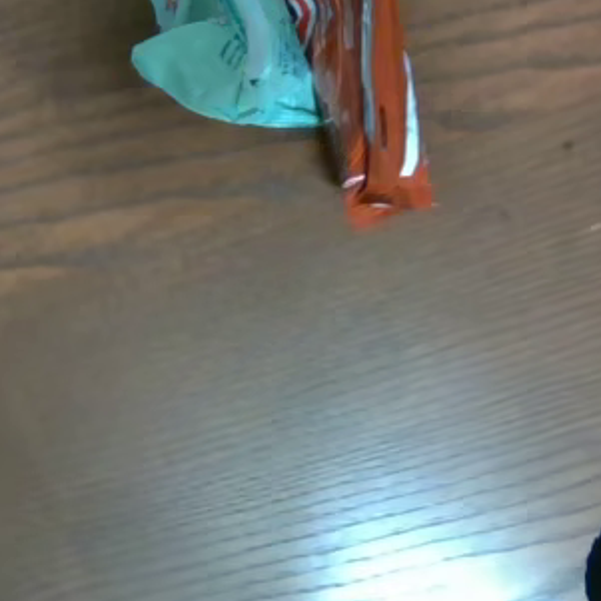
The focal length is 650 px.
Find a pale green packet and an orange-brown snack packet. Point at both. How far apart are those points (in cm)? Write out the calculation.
Pale green packet: at (224, 58), depth ≈ 22.5 cm
Orange-brown snack packet: at (380, 162), depth ≈ 23.7 cm
Gap across the image ≈ 6.5 cm
Depth gap = 23.7 - 22.5 = 1.2 cm
Distance = sqrt(gap across the image^2 + depth gap^2) = sqrt(6.5^2 + 1.2^2) = 6.6 cm
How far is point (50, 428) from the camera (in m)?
0.275
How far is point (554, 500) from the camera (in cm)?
27.4
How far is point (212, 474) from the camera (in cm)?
27.5
